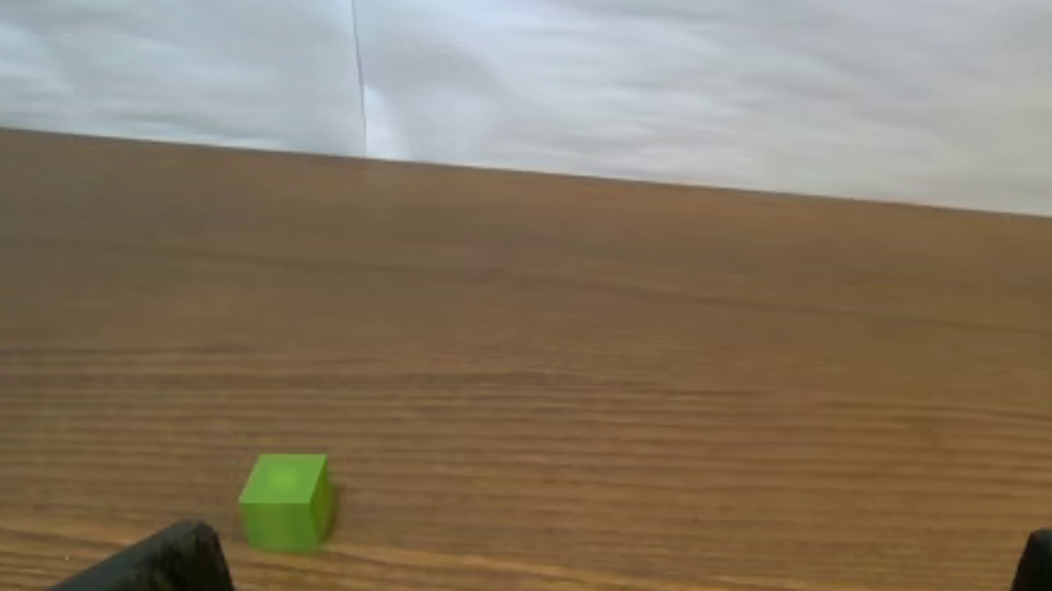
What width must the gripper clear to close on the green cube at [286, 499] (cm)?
3.2 cm.

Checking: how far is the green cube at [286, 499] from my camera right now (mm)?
300 mm.

